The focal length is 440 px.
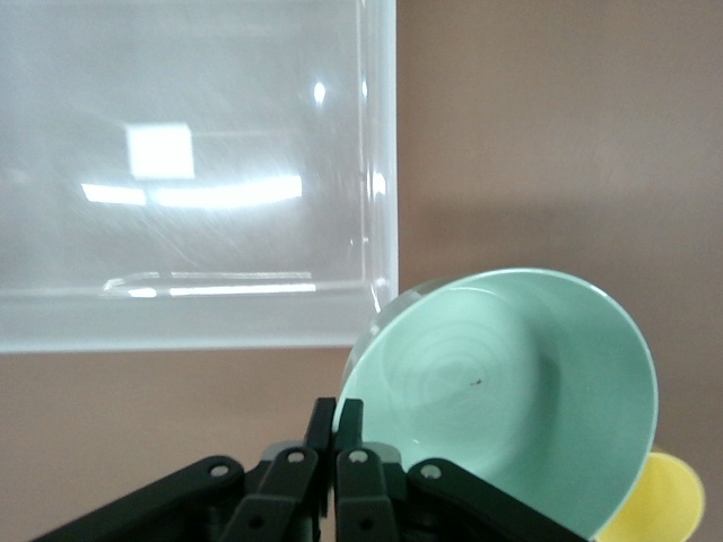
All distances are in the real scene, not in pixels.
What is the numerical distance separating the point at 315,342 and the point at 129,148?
0.207m

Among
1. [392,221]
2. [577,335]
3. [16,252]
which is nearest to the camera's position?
[577,335]

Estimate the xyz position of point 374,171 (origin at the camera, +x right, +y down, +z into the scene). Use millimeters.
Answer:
(7, -77, 321)

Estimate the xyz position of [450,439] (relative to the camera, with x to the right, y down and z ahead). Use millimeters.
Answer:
(40, 78, 206)

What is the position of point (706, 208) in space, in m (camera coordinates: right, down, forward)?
(0.262, -0.052, 0.333)

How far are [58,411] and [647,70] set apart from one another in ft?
1.714

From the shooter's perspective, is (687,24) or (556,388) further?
(687,24)

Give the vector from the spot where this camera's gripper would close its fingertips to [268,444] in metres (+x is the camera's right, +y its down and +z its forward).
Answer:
(-0.070, 0.077, 0.196)

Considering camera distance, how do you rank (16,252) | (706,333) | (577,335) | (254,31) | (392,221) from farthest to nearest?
(706,333), (16,252), (254,31), (392,221), (577,335)

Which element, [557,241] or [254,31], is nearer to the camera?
[254,31]

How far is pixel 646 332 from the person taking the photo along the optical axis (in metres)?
0.349

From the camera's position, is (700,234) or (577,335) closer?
(577,335)

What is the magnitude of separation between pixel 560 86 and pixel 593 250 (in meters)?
0.125

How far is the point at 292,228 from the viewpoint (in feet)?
1.082

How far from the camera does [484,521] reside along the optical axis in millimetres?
92

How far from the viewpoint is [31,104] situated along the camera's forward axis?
31.0 cm

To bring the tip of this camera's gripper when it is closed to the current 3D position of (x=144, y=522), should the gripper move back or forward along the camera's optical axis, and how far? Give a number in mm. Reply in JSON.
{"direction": "back", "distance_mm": 73}

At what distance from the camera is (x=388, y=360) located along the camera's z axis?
19.5 centimetres

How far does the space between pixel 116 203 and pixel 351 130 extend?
0.183 m

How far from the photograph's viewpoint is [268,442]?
0.359 meters

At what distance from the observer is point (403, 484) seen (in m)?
0.112

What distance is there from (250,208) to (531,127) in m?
0.216

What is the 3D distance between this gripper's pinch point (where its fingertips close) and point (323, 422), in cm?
2.9

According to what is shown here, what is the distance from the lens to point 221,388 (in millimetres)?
350

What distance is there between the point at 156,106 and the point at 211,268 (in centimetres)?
12.2

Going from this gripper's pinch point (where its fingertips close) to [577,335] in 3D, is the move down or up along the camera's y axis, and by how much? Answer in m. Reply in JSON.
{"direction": "up", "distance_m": 0.037}

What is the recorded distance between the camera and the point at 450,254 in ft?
1.101
